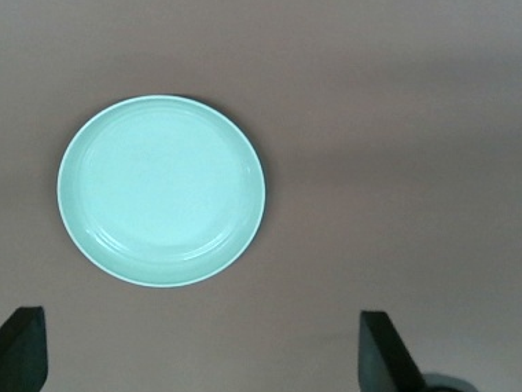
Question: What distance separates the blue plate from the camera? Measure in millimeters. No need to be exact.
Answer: roughly 532 millimeters

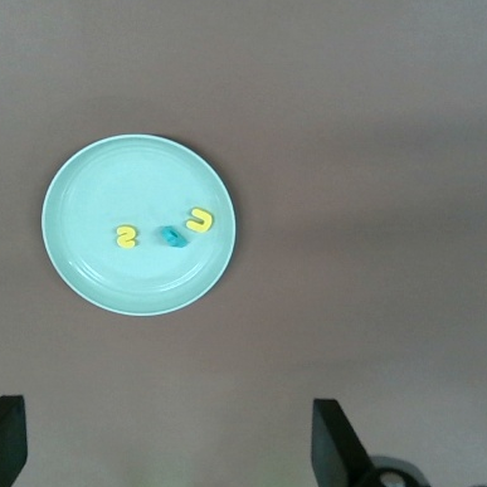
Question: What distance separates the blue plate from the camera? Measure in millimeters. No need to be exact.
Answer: roughly 504 millimeters

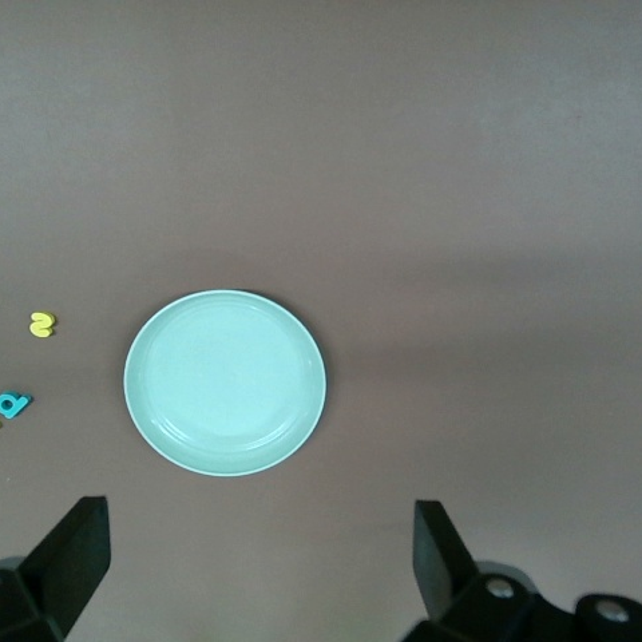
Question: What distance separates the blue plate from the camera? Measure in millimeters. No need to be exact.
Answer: roughly 529 millimeters

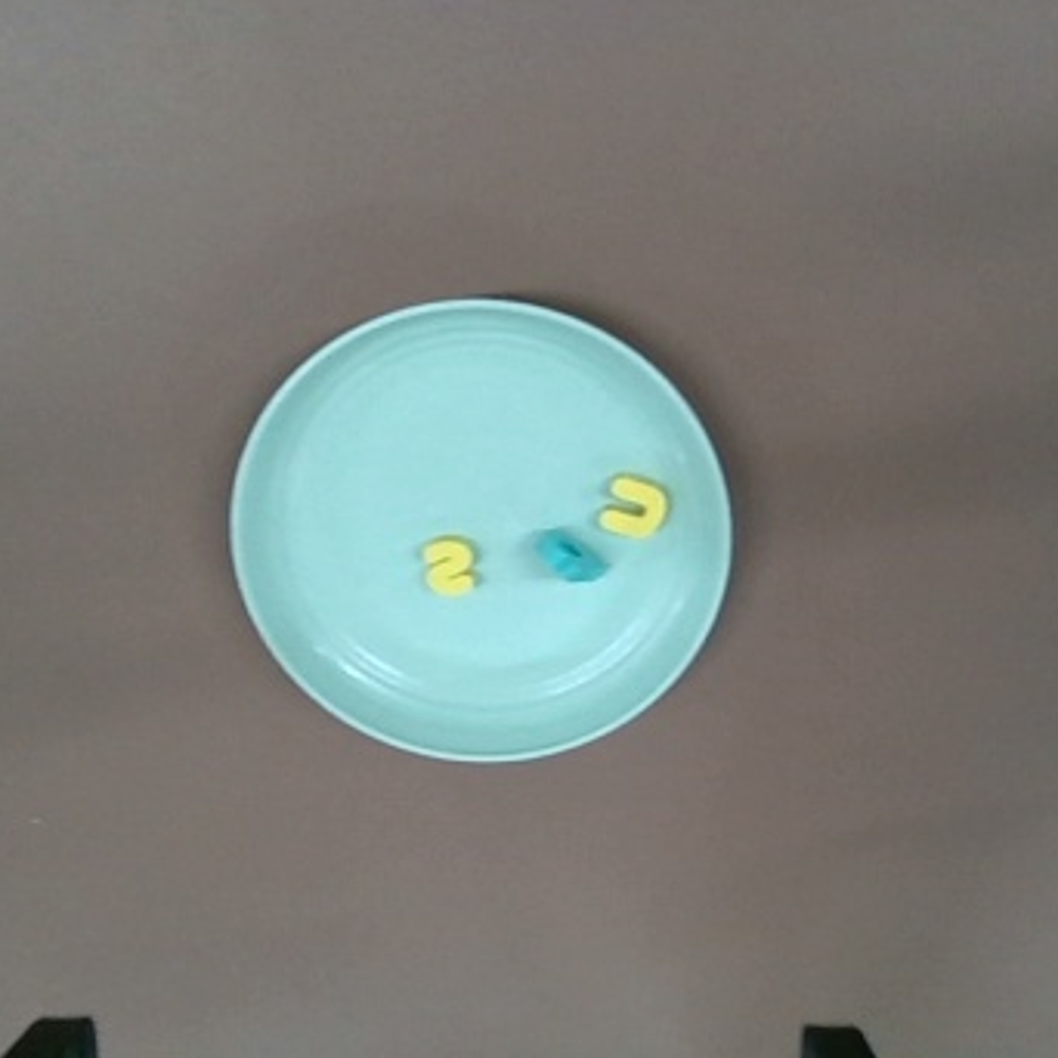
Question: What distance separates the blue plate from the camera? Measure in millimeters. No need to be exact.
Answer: roughly 476 millimeters

